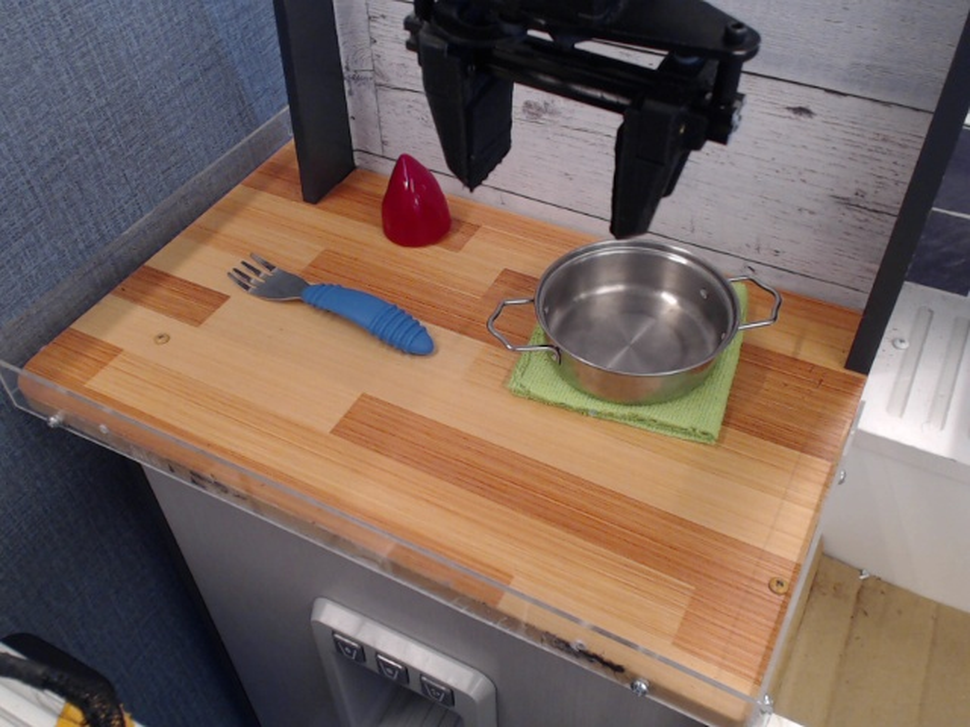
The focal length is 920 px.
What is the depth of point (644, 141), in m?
0.242
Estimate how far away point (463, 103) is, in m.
0.266
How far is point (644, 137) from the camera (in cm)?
24.1
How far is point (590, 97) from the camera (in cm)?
25.3
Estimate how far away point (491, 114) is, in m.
0.285
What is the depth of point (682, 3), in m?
0.235
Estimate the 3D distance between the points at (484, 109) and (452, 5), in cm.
3.3
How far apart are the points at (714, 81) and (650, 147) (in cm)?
2.3
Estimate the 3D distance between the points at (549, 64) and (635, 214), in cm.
4.8
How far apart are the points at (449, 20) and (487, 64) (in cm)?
1.6
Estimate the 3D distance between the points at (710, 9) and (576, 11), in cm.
3.4
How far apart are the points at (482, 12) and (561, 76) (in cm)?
3.3
